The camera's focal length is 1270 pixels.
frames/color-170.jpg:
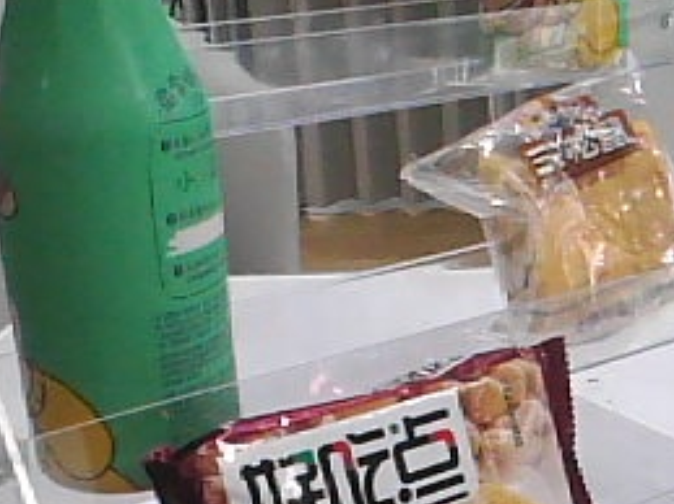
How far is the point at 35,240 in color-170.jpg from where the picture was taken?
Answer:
Depth: 37.5 cm.
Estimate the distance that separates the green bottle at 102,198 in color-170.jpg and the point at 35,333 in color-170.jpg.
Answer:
Somewhere around 5.0 cm.
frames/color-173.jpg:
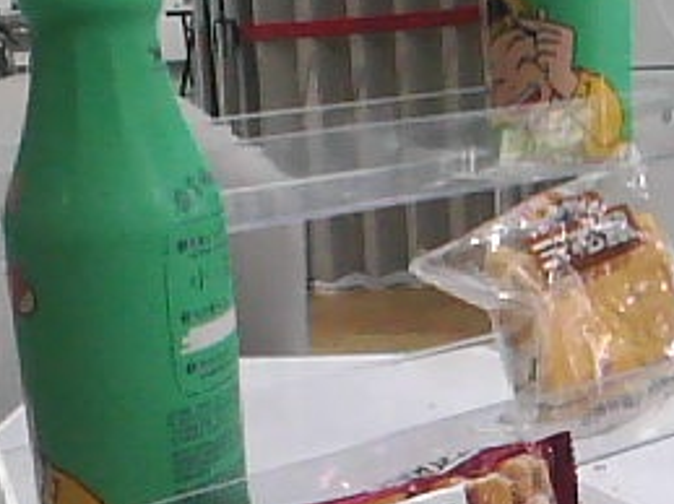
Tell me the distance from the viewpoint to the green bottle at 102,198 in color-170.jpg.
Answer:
The green bottle at 102,198 in color-170.jpg sits about 36.7 cm away.
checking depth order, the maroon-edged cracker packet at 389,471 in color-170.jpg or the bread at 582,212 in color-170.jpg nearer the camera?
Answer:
It's the maroon-edged cracker packet.
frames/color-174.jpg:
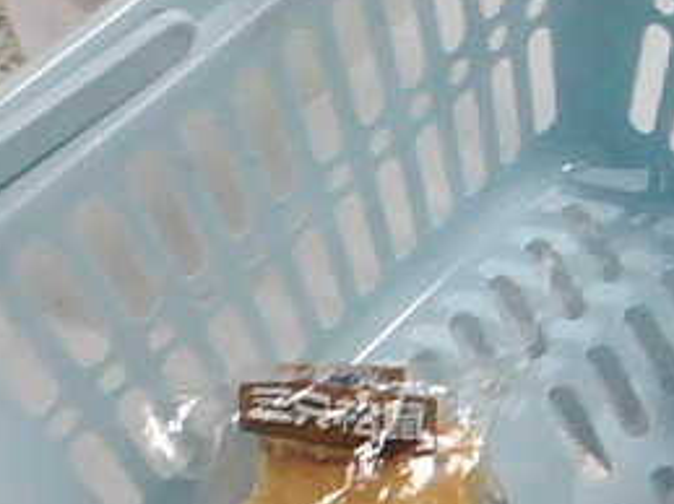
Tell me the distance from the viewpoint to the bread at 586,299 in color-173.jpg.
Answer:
It's 48.8 cm away.
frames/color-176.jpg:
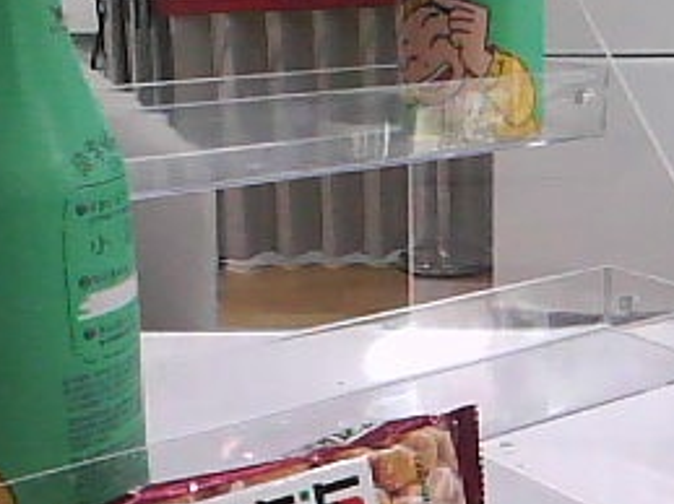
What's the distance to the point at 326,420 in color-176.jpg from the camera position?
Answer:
Around 43.3 cm.
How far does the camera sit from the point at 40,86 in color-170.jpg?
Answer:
That's 36.3 cm.
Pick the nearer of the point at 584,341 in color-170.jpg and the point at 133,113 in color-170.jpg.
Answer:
The point at 133,113 in color-170.jpg is in front.
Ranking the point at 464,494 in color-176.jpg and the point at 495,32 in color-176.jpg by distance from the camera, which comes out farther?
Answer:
I think the point at 495,32 in color-176.jpg.
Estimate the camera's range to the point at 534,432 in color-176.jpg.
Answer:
That's 74.5 cm.
